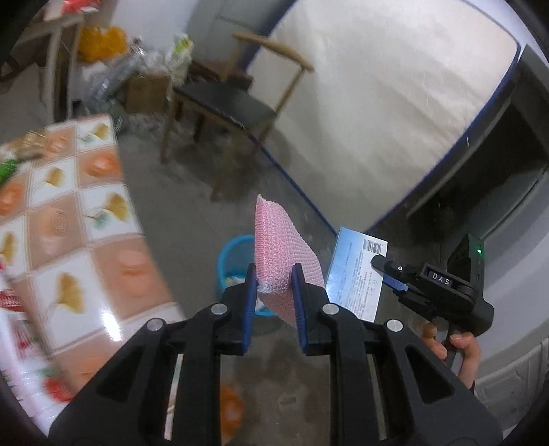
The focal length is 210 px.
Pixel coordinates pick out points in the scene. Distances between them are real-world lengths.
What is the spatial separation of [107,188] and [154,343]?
0.28 meters

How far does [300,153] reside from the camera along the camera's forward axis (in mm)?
1252

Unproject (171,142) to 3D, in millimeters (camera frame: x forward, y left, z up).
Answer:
(1055, 602, 439)

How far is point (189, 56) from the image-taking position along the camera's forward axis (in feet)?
3.57

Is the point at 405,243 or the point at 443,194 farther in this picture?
the point at 443,194

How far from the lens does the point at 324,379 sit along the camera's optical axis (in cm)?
63.6

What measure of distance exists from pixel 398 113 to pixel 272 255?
1.09 m

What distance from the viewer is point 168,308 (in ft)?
0.65

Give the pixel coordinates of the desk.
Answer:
[69,240]

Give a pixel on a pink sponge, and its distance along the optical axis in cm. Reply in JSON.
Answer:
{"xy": [283, 254], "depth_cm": 13.0}

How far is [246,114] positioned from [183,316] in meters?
0.74

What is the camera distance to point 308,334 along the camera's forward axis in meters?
0.07

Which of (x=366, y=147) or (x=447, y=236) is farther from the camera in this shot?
(x=447, y=236)

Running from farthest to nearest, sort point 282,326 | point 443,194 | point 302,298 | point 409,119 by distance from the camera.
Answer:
1. point 443,194
2. point 409,119
3. point 282,326
4. point 302,298

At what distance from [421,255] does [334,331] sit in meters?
2.23

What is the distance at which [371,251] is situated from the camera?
244mm

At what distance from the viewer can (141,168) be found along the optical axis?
84.9cm

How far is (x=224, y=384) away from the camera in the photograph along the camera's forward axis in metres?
0.50

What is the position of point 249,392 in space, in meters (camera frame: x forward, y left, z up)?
(0.508, 0.085, -0.568)
